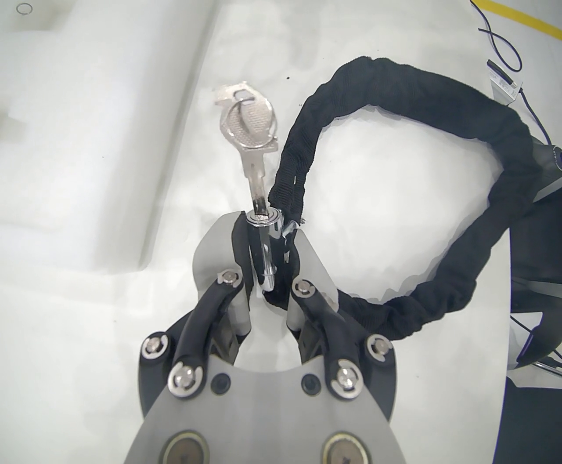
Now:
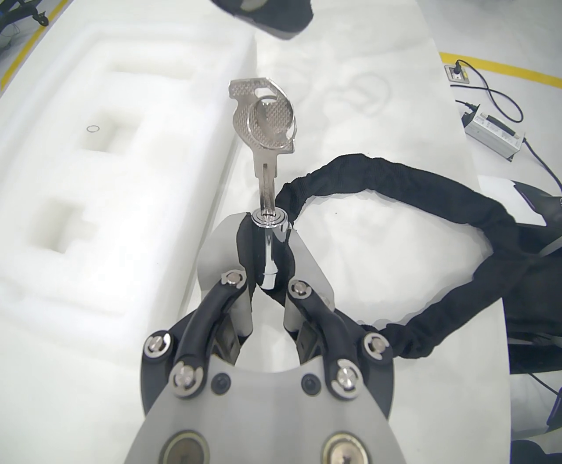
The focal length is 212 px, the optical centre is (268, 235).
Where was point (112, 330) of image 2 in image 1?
[47, 248]
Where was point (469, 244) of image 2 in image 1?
[479, 164]
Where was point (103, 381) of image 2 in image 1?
[57, 318]
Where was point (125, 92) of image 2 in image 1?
out of view
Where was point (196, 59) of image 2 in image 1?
out of view
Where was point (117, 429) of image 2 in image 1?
[80, 372]
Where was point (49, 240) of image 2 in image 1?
out of view
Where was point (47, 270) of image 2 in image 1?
out of view
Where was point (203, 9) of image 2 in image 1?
out of view
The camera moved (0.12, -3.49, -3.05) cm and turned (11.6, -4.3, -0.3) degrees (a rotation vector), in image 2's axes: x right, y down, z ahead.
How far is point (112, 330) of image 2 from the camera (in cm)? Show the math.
Same point in image 1: (47, 248)
Lens distortion: too large to triangulate
Depth by eye: about 12.7 cm
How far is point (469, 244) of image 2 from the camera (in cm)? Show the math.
Same point in image 1: (479, 164)
Lens distortion: too large to triangulate
Depth by eye: about 18.9 cm
